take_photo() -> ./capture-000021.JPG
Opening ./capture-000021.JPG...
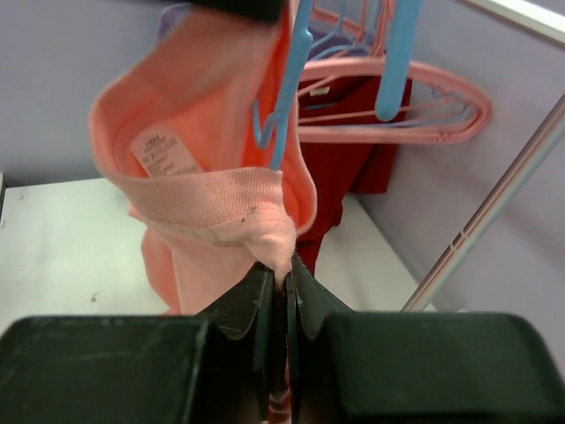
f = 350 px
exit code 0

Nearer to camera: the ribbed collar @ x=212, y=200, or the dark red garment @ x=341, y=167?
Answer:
the ribbed collar
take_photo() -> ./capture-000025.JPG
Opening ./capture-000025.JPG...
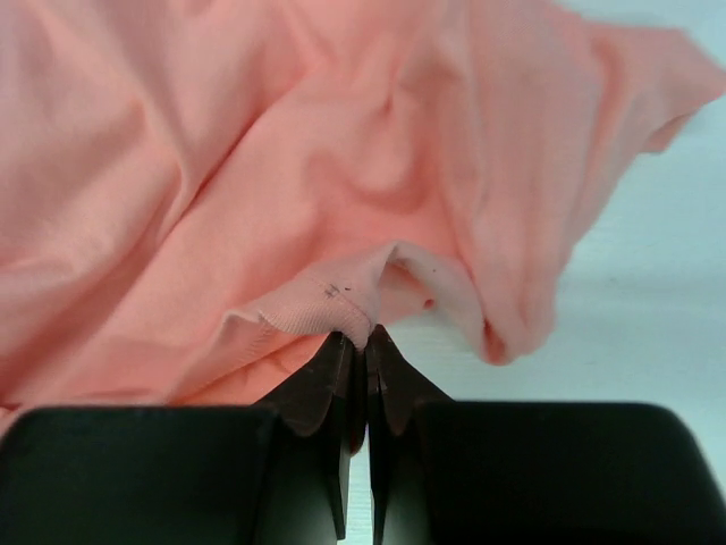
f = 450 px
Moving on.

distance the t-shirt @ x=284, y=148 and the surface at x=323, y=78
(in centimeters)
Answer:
around 3.1 centimetres
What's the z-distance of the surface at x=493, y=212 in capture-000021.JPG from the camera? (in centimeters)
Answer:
around 34.4 centimetres
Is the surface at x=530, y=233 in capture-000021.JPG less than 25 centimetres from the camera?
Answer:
no
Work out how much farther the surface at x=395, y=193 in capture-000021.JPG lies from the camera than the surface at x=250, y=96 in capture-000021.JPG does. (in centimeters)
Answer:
around 60.9 centimetres
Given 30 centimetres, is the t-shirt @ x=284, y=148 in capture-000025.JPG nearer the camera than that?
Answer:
yes
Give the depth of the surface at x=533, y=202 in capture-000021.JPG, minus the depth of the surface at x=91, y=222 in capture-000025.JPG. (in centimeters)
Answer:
33.4 centimetres
